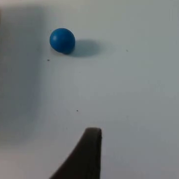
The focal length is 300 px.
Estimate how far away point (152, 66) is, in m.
0.49
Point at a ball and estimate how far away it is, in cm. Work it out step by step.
Location: (62, 40)
Endpoints: (49, 41), (75, 41)
Size in pixels = 75 − 49 = 26 px
Actual size ≈ 4.2 cm
Depth = focal length × actual size / size in pixels = 300 × 4.2 / 26 = 48.5 cm
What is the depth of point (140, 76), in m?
0.48
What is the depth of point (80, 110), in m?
0.45
